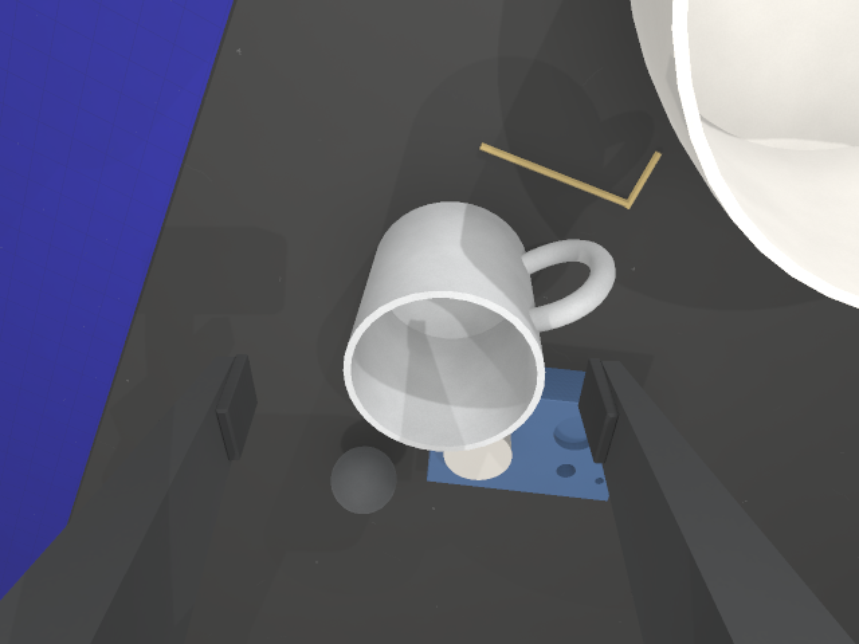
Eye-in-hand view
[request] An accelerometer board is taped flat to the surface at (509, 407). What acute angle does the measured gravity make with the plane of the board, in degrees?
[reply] 0°
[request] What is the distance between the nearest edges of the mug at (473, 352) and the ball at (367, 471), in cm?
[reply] 8.1 cm
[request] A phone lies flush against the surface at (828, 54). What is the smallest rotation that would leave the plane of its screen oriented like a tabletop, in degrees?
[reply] 0°
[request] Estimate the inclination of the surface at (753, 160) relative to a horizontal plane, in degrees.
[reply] 81°
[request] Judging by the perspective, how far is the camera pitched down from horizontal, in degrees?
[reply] 57°
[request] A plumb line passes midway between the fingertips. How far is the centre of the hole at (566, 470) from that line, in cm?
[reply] 18.8 cm
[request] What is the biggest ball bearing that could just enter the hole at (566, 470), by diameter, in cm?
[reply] 1.1 cm
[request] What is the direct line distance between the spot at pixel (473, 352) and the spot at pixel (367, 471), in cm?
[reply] 10.0 cm
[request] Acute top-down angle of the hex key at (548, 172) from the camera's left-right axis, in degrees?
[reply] 20°
